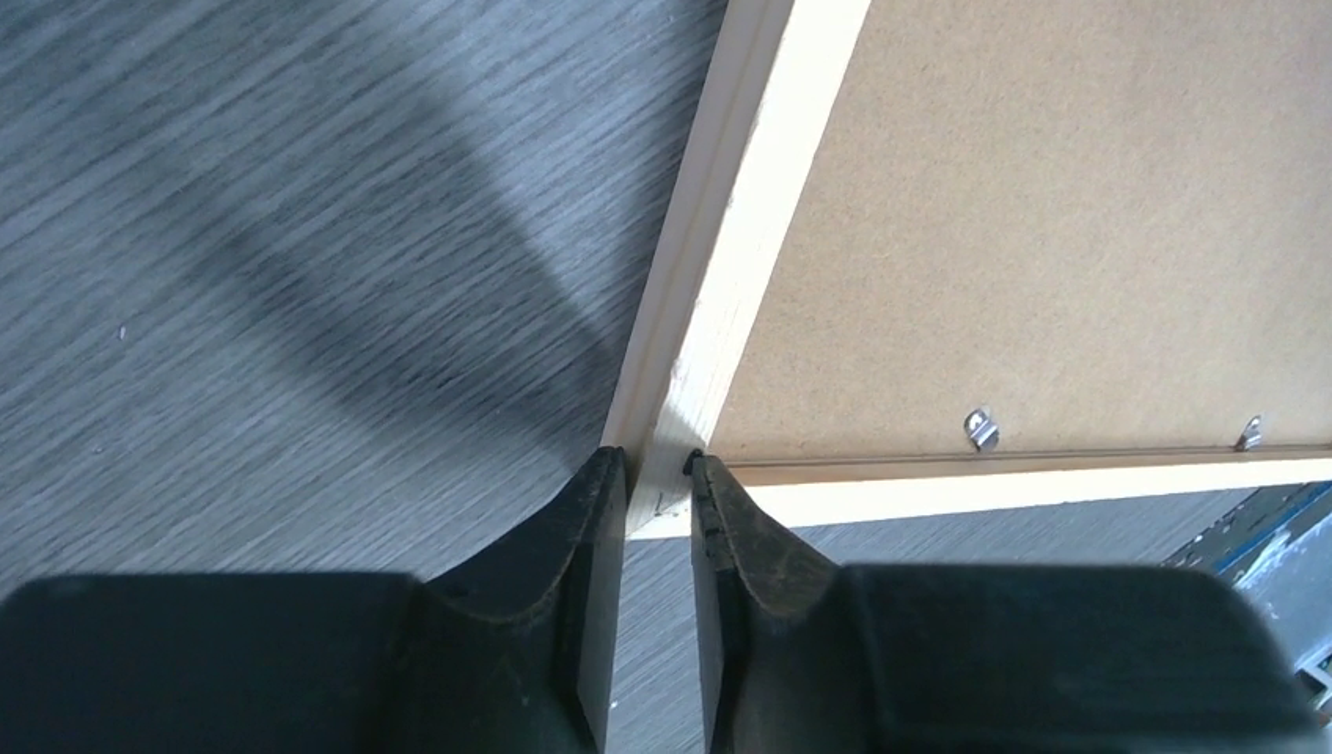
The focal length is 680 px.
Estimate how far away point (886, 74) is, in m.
0.132
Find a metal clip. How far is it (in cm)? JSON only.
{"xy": [982, 431], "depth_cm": 20.9}
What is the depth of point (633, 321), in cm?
14.6
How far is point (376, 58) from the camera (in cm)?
10.3
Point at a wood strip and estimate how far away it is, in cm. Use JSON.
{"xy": [789, 38], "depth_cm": 11.0}
